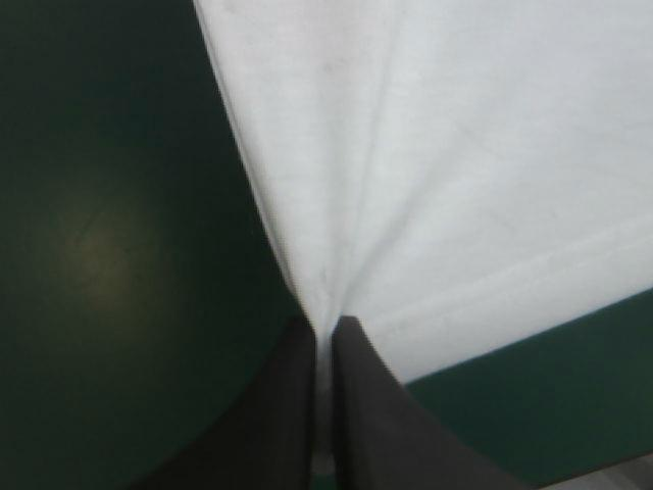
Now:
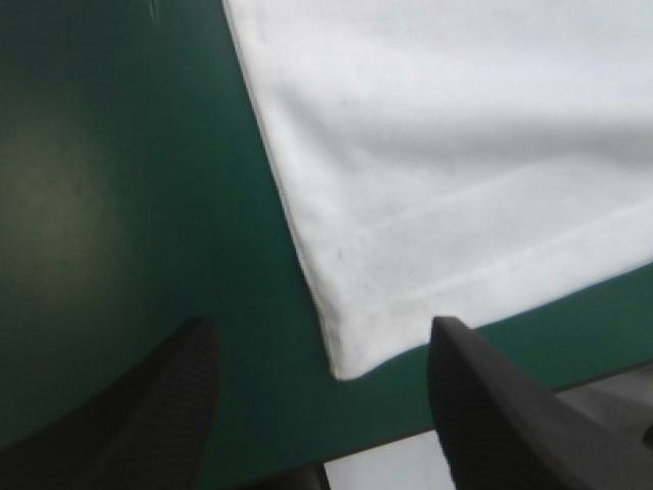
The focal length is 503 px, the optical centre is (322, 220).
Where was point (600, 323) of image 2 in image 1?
[601, 424]
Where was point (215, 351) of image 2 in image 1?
on the gripper
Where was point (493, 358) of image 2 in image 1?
on the gripper
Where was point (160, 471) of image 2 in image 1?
on the gripper
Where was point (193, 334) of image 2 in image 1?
on the gripper
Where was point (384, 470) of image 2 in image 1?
out of view
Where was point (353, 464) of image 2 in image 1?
out of view
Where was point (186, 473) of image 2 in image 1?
on the gripper
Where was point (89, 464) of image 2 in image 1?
on the gripper
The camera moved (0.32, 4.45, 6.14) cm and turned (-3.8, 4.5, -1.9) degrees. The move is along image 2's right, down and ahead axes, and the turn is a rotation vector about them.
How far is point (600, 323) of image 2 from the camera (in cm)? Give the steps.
Match in image 1: (601, 424)
Lens distortion: small
Without the rotation = (601, 424) rotated by (3.8, -4.5, 1.9) degrees = (540, 387)
Parallax in y = 387 - 323 = 64 px
Pixels from centre = 387 - 220 = 167 px
Depth = (focal length × move down - pixels from centre × move ahead) / parallax = (503 × 4.45 - 167 × 6.14) / 64 = (2238.35 - 1025.38) / 64 = 1212.97 / 64 = 19.0 cm
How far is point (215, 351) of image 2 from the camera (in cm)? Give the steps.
Match in image 1: it moves with the camera, so can't triangulate
Estimated depth ≈ 11.7 cm
